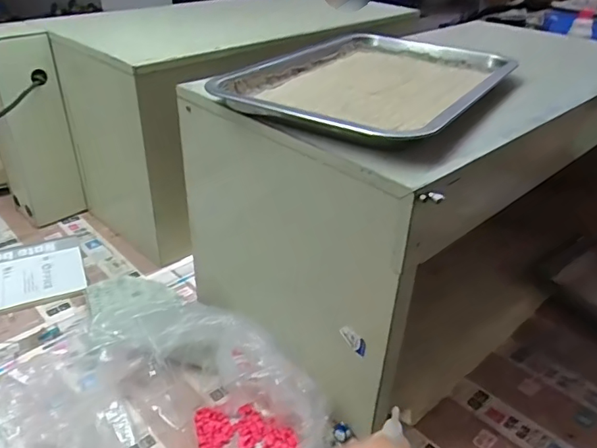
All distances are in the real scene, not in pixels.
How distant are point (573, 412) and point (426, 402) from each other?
142 millimetres

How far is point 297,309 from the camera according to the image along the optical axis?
2.095 feet

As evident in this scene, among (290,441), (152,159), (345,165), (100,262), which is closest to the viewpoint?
(345,165)

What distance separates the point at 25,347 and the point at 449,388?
1.562 ft

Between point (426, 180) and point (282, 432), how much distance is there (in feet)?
0.932

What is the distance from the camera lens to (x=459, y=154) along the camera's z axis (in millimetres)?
387

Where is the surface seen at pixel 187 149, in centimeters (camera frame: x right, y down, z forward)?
(-12.0, -8.1, 54.4)

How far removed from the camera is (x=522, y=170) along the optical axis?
76.1 cm

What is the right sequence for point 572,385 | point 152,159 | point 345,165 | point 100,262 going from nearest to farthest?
1. point 345,165
2. point 572,385
3. point 152,159
4. point 100,262

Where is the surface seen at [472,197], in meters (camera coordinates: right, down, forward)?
(0.266, -0.041, 0.775)

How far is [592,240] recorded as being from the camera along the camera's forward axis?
2.418 feet

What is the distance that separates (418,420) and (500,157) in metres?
0.430

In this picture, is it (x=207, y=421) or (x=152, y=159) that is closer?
(x=207, y=421)

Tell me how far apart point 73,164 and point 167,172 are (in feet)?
0.756

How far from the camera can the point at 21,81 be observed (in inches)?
26.57

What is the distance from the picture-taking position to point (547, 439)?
0.482m

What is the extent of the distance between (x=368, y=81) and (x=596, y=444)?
0.420m

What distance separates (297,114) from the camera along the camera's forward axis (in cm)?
39.6

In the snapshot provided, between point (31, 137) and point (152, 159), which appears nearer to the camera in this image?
point (152, 159)

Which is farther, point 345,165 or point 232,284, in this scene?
point 232,284

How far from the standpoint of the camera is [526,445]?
47.8 cm

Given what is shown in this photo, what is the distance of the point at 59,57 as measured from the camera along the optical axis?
70.3 centimetres

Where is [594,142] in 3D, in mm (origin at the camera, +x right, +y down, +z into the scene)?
(411, -113, 706)
